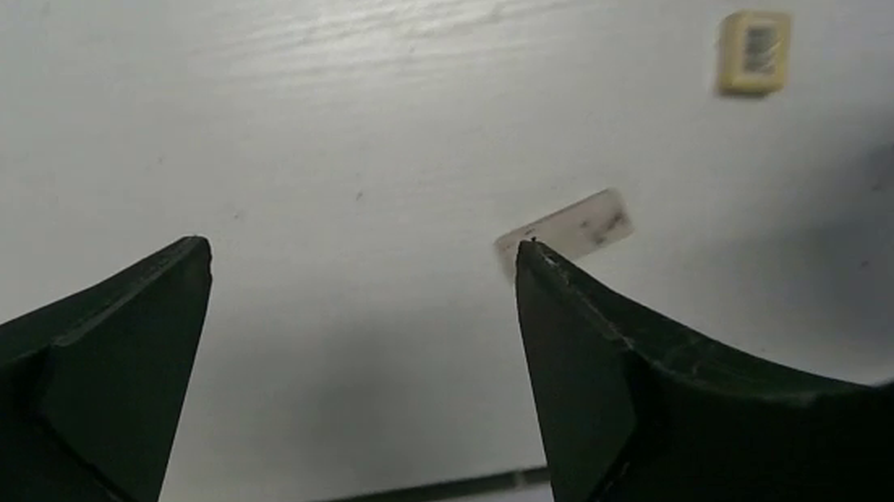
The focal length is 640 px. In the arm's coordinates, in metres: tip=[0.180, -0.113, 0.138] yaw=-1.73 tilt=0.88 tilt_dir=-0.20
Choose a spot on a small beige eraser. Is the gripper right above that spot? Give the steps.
Small beige eraser: pixel (757, 38)
Spot straight below the gripper: (358, 218)
Gap right in the image ~ 0.169 m
Gap up in the image ~ 0.077 m
Image right, in the arm's axes = (cos(yaw), sin(yaw)) = (cos(-1.73), sin(-1.73)) = (-0.159, -0.987)
Image up, in the arm's axes = (-sin(yaw), cos(yaw)) = (0.987, -0.159)
Move = gap right * image right + gap up * image up = 0.169 * (-0.159, -0.987) + 0.077 * (0.987, -0.159) = (0.049, -0.179) m
Target = tip + move = (0.180, -0.113) + (0.049, -0.179) = (0.229, -0.292) m
Length of the move = sqrt(0.049**2 + (-0.179)**2) = 0.186 m
Lined up (within 0.02 m)? 0.186 >= 0.02, so no
